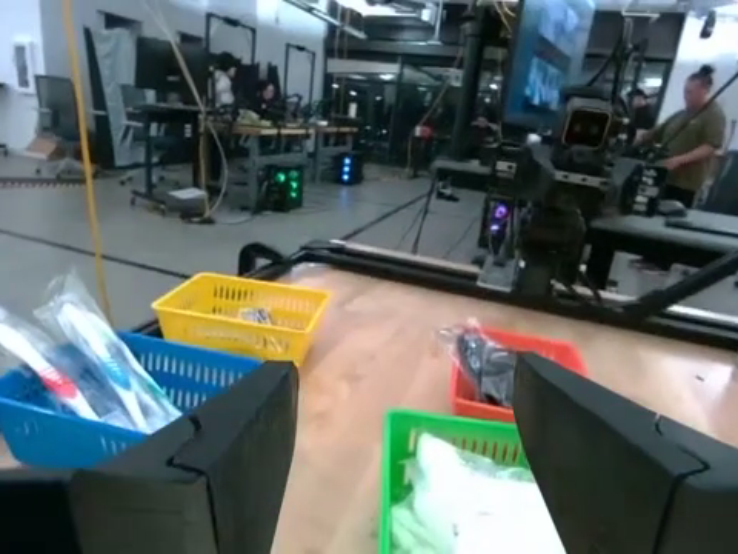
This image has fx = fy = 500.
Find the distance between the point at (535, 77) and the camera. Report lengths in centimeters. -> 128.3 cm.
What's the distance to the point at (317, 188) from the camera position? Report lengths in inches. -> 206.7 in.
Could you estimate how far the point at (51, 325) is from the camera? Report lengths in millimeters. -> 359 mm.
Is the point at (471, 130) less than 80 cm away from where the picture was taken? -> No.
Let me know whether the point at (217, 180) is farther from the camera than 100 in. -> Yes.
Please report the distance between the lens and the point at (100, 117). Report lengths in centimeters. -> 466.7 cm.
